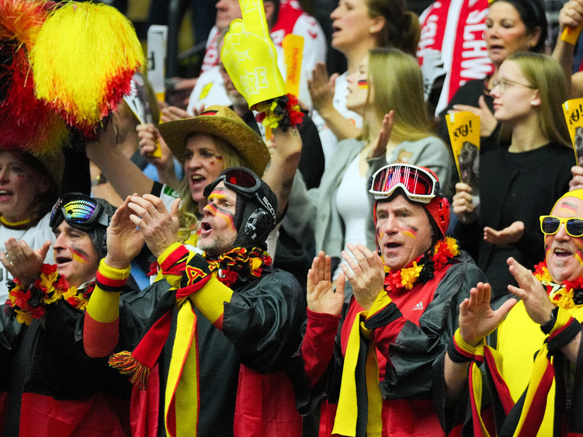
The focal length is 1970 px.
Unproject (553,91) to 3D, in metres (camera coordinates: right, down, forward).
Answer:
(1.53, -0.75, 11.56)

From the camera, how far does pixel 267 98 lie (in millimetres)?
10532

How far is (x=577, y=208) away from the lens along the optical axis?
29.3 ft

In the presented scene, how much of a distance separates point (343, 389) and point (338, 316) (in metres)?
0.38

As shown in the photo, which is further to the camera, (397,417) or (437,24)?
(437,24)

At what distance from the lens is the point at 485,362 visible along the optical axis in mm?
8740

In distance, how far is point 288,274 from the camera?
948 cm

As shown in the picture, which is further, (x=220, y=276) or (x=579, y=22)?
(x=579, y=22)

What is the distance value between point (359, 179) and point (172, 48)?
7.03 m

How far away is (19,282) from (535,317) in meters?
2.94

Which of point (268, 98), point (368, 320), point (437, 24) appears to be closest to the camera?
point (368, 320)

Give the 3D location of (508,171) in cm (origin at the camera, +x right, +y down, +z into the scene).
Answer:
(126, -27, 1147)

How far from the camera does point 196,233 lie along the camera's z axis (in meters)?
10.9

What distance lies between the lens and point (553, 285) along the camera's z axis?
8927 millimetres

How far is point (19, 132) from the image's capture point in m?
11.2

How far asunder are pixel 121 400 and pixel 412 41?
16.2 feet

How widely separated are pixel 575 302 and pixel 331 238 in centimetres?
386

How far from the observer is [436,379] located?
28.1ft

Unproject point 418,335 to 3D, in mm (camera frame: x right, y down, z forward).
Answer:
(559, 515, 8655)

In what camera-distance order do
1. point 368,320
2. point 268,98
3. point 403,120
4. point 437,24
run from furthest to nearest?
point 437,24 > point 403,120 > point 268,98 > point 368,320

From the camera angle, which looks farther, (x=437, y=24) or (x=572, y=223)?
(x=437, y=24)

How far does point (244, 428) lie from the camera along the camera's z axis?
28.8 ft

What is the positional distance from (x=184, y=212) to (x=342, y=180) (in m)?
1.49
